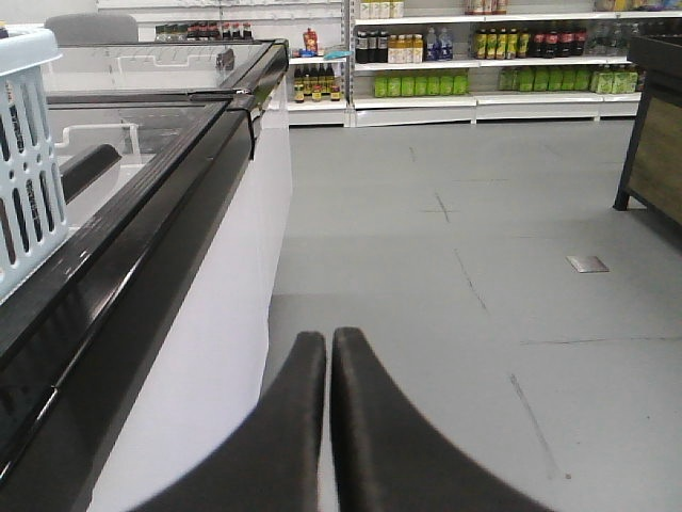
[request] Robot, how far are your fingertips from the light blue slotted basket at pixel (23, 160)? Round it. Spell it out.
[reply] Thirty-one centimetres.
